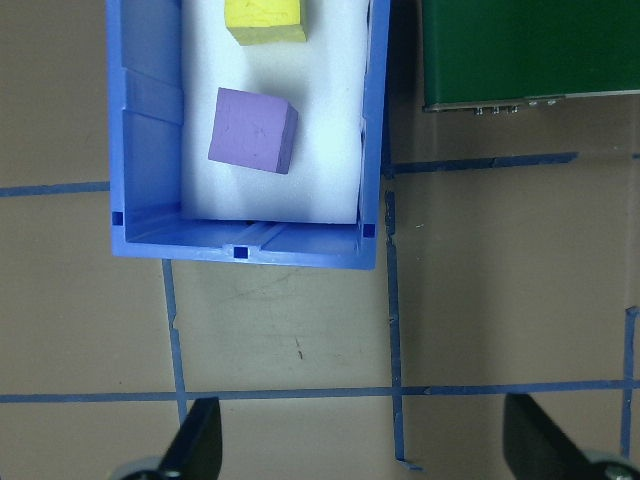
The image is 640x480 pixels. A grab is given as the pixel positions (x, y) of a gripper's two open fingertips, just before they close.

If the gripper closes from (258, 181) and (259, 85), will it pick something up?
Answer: Yes

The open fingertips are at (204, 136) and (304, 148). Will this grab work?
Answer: Yes

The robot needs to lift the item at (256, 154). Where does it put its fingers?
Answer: [[211, 124], [301, 141]]

